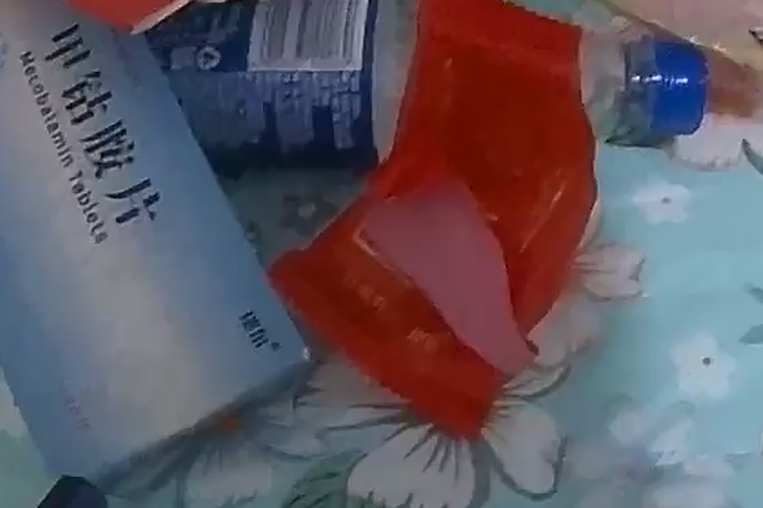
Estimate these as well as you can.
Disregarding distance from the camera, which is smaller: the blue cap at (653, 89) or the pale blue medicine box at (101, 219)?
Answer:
blue cap
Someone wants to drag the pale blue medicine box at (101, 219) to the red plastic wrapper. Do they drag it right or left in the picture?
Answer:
right
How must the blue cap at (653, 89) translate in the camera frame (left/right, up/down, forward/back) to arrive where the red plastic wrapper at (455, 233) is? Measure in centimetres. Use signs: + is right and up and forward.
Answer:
(-6.6, -5.0, -4.6)
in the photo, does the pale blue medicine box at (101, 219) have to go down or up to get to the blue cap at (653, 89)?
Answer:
up
